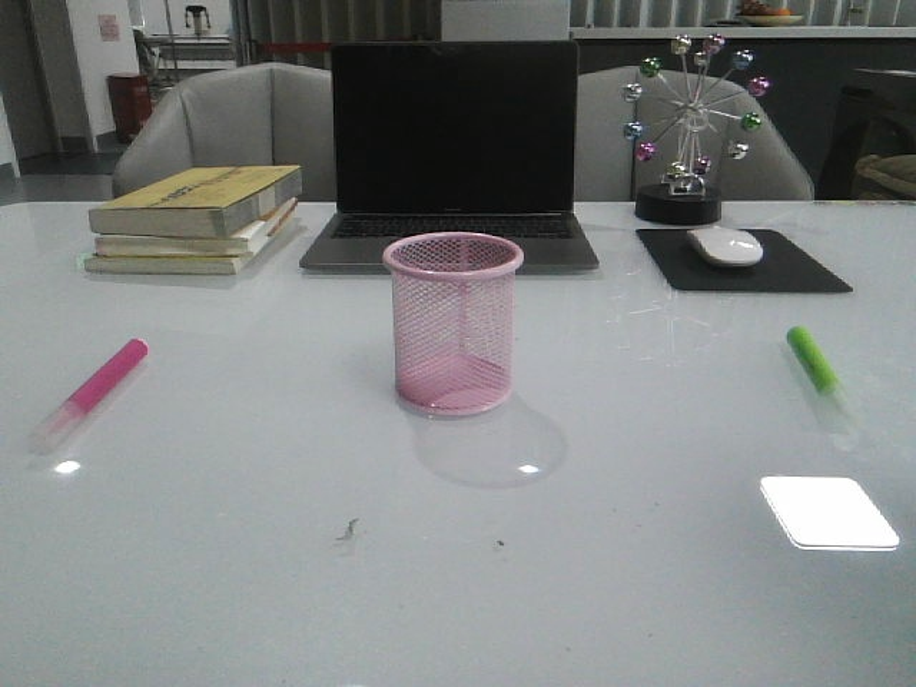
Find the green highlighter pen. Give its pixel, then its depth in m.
(826, 384), 0.461 m
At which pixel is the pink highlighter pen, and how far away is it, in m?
(136, 348), 0.520 m
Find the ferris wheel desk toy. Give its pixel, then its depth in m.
(696, 113), 0.854 m
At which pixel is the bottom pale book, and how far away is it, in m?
(108, 264), 0.713 m
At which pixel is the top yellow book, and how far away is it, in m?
(163, 201), 0.758 m
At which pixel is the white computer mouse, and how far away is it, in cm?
(723, 245), 70.9 cm
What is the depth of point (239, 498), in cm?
38.3
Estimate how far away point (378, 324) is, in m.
0.606
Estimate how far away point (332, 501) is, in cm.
38.1
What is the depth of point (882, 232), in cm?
85.0
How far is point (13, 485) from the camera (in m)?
0.394
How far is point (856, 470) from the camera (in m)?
0.403
